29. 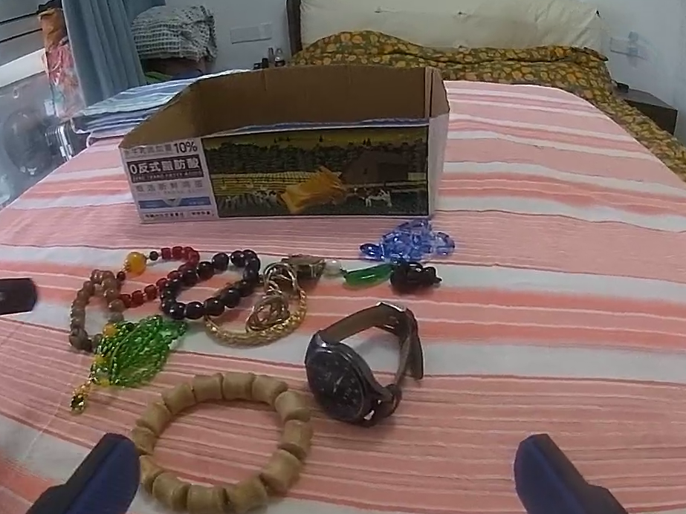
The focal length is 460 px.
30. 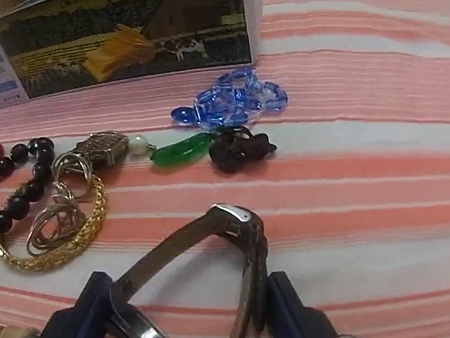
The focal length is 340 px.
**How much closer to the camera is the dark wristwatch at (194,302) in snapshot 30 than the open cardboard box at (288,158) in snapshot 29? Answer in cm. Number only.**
22.9

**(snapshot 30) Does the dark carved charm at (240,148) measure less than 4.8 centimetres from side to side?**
yep

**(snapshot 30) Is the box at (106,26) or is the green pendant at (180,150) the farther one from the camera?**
box

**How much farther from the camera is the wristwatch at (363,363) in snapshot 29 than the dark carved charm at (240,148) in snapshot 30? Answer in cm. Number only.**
4.0

